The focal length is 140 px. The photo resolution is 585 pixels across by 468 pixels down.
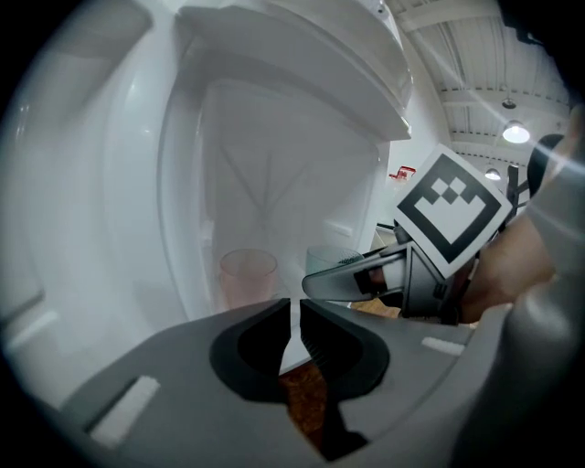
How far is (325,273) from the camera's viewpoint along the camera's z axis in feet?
0.419

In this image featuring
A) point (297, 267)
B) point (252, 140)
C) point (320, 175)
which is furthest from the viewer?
point (297, 267)

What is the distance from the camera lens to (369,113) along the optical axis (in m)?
0.126

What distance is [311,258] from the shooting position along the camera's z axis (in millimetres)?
163

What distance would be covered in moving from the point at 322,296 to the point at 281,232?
0.697 ft

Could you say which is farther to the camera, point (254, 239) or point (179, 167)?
point (254, 239)

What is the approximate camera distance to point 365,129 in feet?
0.506

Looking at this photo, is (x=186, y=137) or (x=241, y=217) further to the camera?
(x=241, y=217)

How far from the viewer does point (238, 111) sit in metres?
0.187

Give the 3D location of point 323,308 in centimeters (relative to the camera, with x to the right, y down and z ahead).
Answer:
(1.8, 5.0, 8.3)

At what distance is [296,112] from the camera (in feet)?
0.768

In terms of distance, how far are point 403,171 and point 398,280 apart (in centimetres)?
90.1

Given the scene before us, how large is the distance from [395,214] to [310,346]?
0.370 feet

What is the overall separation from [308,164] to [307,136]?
6.4 centimetres

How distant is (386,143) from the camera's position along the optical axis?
7.08 inches

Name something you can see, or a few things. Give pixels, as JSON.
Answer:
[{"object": "pink cup", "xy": [248, 275]}]

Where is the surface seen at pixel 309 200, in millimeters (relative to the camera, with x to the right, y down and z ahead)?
(34, -79, 330)

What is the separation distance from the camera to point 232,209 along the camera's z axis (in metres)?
0.252
